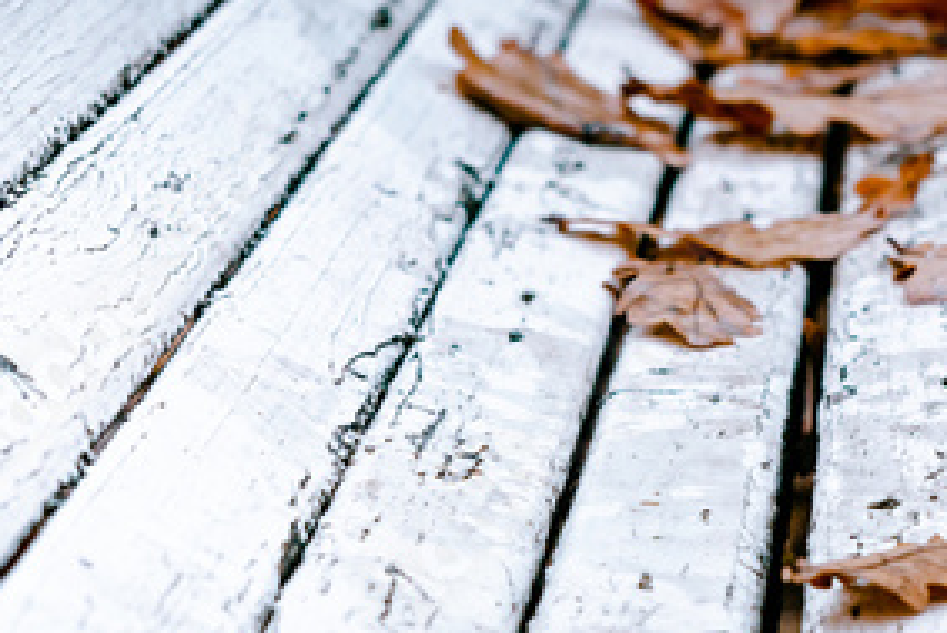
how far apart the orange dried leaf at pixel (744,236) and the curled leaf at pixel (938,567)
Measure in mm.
Around 158 mm, point to point.
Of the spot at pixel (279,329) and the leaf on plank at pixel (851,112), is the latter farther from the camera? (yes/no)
Yes
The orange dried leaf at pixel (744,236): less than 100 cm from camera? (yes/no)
Yes
